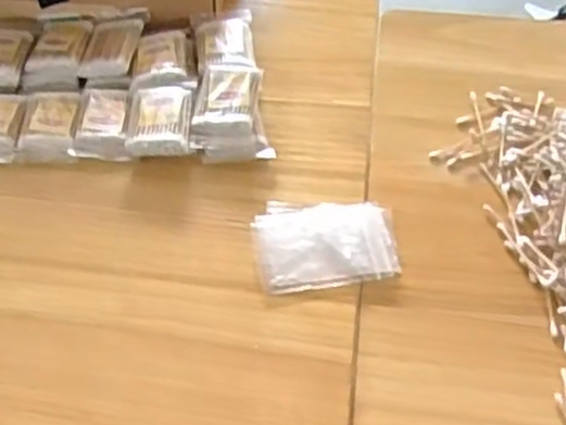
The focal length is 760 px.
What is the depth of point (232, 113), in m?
0.696
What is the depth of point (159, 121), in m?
0.703
